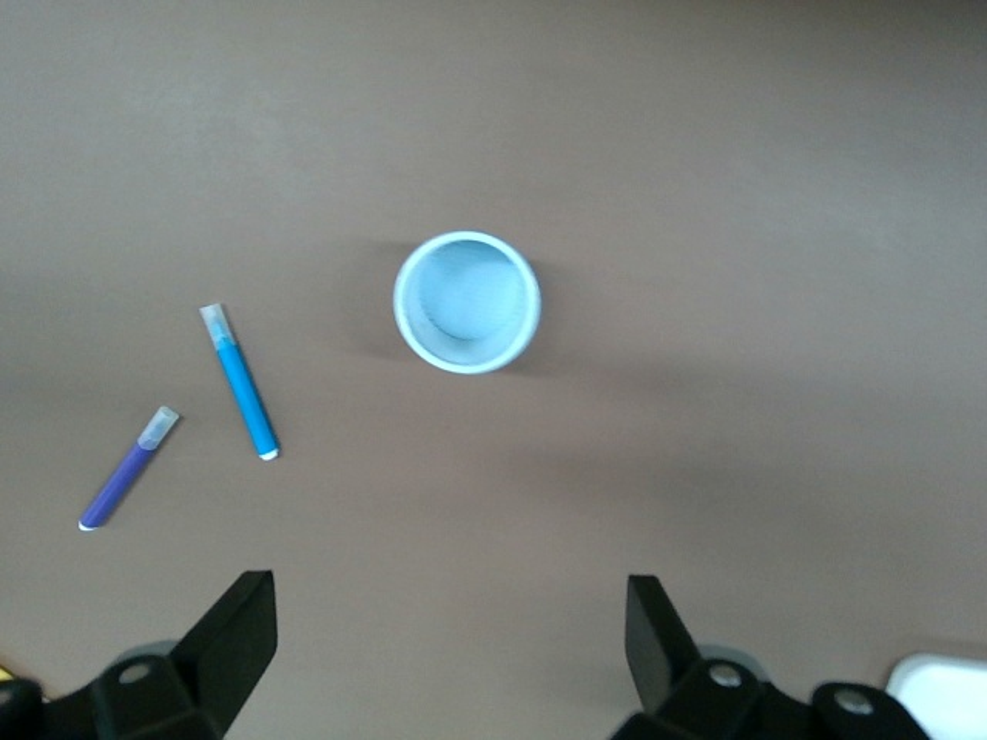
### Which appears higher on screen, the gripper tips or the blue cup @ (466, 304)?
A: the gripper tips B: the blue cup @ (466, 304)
B: the blue cup @ (466, 304)

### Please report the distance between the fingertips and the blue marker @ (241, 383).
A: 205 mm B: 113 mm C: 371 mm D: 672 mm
C: 371 mm

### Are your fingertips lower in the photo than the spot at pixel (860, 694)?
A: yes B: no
B: no

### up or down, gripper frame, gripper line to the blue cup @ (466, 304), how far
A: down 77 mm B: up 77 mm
B: up 77 mm

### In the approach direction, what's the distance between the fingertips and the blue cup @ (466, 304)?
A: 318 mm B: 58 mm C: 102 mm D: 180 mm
A: 318 mm

